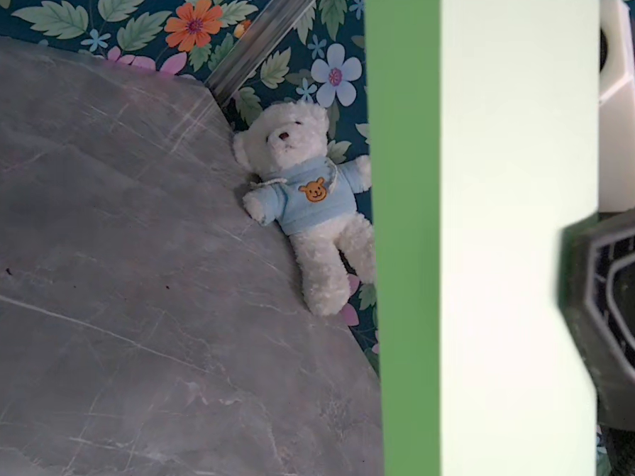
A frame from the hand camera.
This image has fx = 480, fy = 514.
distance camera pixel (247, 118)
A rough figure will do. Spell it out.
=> Eighty-nine centimetres
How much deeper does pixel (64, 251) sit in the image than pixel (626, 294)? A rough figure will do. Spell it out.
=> Thirty-six centimetres
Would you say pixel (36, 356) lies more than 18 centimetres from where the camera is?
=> Yes
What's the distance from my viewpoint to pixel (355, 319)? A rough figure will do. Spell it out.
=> Eighty-two centimetres
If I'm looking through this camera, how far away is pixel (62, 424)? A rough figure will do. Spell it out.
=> Forty centimetres
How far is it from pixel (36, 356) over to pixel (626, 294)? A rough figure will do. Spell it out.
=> Forty-three centimetres
